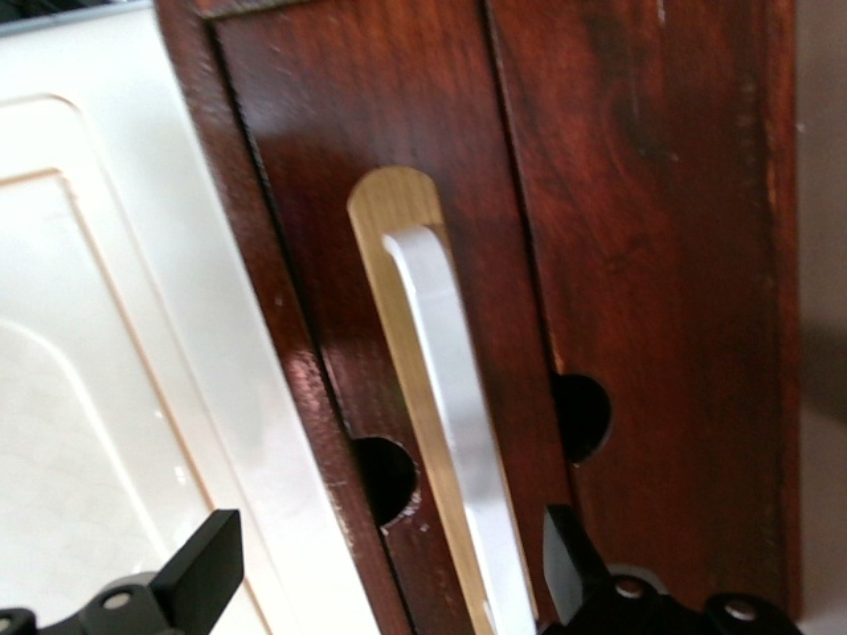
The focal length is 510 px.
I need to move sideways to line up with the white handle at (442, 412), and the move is 1.7 centimeters to the right.
